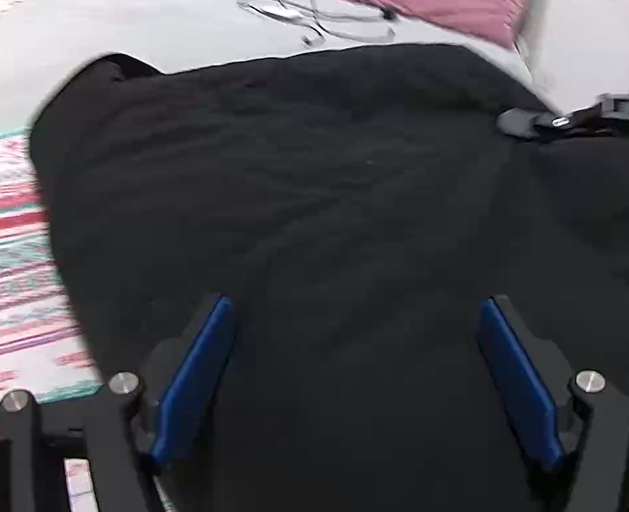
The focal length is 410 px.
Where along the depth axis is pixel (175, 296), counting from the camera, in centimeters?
14 centimeters

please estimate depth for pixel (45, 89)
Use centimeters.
47 centimeters

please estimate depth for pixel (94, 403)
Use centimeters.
7 centimeters

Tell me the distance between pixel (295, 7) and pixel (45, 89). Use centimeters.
79 centimeters

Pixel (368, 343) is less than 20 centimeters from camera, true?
yes

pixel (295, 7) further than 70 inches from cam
no

